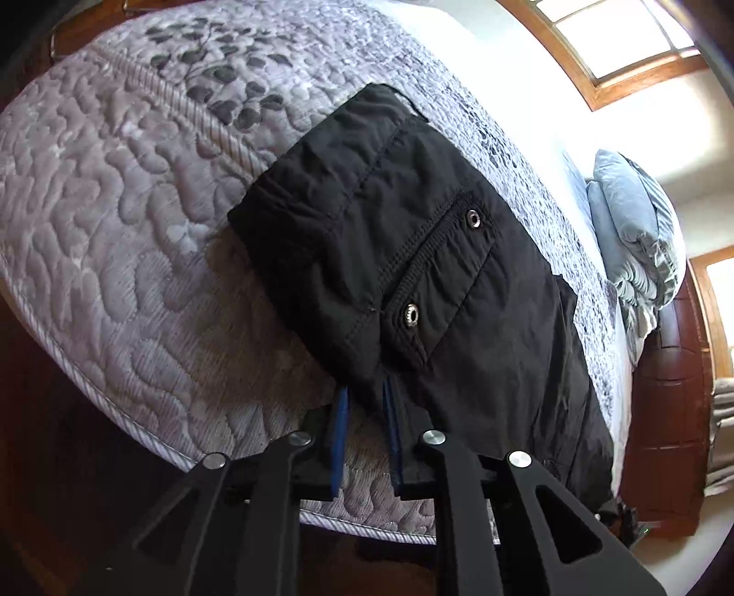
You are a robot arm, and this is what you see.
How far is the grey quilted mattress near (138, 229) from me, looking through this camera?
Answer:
The grey quilted mattress near (138, 229) appears at a camera distance of 10.0 cm.
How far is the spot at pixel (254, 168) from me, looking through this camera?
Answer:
The spot at pixel (254, 168) appears at a camera distance of 14.4 cm.
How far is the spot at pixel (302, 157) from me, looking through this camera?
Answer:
The spot at pixel (302, 157) appears at a camera distance of 12.0 cm.
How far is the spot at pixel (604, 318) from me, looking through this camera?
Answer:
The spot at pixel (604, 318) appears at a camera distance of 66.2 cm.
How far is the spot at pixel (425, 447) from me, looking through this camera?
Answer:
The spot at pixel (425, 447) appears at a camera distance of 7.3 cm.
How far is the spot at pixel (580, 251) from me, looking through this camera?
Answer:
The spot at pixel (580, 251) appears at a camera distance of 64.5 cm.
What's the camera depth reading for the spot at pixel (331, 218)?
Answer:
The distance between the camera and the spot at pixel (331, 218) comes out to 12.2 cm.
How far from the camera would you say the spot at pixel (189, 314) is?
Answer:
The picture puts the spot at pixel (189, 314) at a depth of 11.3 cm.
